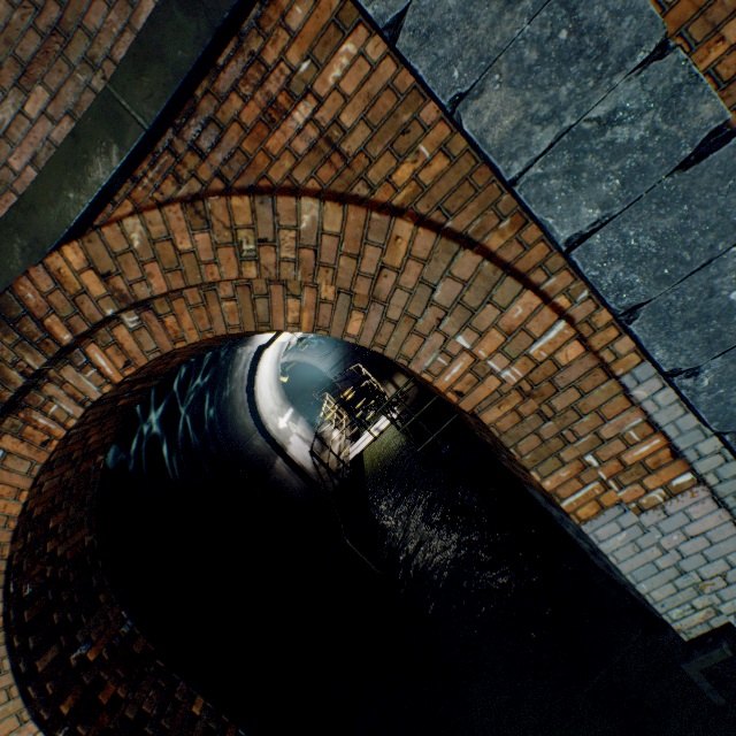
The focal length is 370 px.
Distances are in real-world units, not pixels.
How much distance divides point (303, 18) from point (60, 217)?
1549 mm

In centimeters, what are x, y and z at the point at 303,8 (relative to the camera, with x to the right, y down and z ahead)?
(-29, -163, 166)

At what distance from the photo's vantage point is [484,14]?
4.57 ft

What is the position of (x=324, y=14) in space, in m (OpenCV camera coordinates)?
(-0.19, -1.59, 1.66)

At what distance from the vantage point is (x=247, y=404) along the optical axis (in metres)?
9.76

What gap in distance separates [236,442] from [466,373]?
730cm

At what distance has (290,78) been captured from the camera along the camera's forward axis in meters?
1.76

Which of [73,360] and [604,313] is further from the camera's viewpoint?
[73,360]

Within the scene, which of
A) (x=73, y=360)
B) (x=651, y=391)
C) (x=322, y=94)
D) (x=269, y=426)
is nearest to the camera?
(x=322, y=94)

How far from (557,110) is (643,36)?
33 cm

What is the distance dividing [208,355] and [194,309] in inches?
179

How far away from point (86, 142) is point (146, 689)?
3.75 meters

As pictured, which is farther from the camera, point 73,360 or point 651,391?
point 73,360

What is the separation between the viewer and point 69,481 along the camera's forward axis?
2.54 meters

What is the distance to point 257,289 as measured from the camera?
2037 millimetres

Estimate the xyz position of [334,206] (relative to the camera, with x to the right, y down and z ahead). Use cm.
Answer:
(-16, -77, 175)

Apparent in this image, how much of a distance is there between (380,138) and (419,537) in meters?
6.32

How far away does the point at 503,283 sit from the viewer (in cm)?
173

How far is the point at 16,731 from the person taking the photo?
215cm

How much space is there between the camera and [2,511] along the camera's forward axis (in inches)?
85.0

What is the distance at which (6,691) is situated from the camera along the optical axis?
7.06ft

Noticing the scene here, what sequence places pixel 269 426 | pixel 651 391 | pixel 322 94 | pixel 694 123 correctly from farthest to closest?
pixel 269 426
pixel 651 391
pixel 322 94
pixel 694 123

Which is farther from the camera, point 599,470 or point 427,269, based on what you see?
point 599,470
